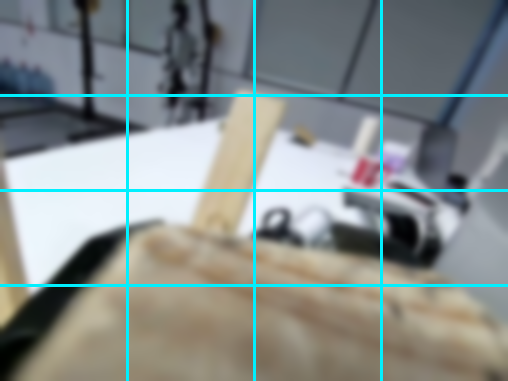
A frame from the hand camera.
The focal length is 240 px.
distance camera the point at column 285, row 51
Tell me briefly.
The point at column 285, row 51 sits about 220 cm away.
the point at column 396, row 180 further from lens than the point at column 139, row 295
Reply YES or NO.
YES.
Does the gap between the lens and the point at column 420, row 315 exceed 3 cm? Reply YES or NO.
YES.
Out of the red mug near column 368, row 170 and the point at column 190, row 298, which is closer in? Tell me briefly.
The nearer one is the point at column 190, row 298.
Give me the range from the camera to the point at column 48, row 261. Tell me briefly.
It's about 30 cm away.
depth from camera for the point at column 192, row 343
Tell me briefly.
Looks like 4 cm.
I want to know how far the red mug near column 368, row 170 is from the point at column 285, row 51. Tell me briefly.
About 193 cm, straight-line.
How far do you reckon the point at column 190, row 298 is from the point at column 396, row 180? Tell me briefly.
Around 102 cm.
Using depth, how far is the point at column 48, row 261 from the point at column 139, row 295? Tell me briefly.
The distance is about 34 cm.
